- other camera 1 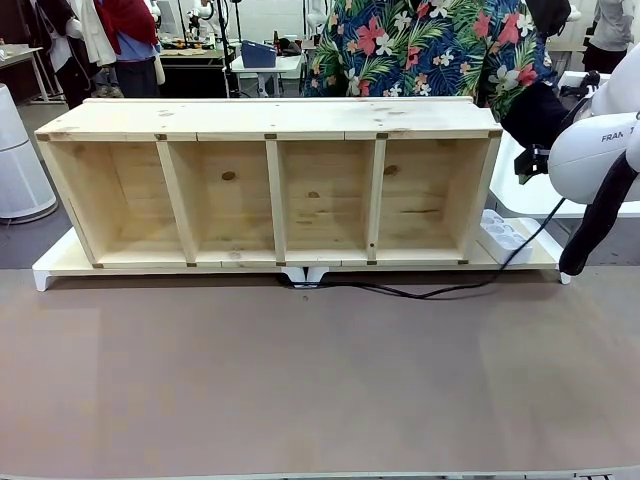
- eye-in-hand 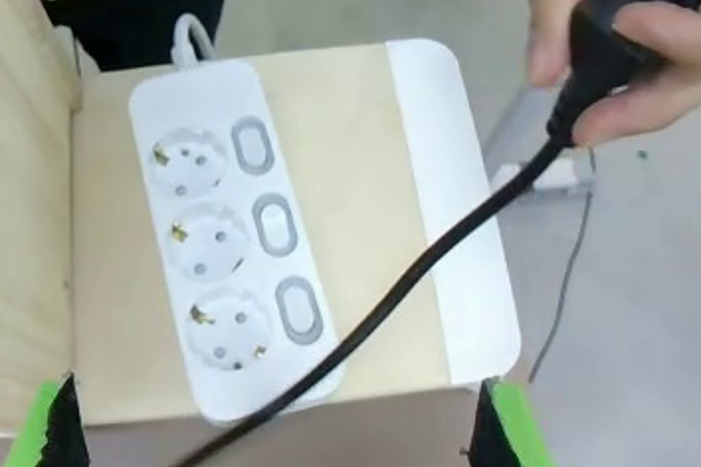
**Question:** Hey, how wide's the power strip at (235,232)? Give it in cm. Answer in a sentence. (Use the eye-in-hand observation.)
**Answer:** The power strip at (235,232) is approximately 6.8 centimetres in width.

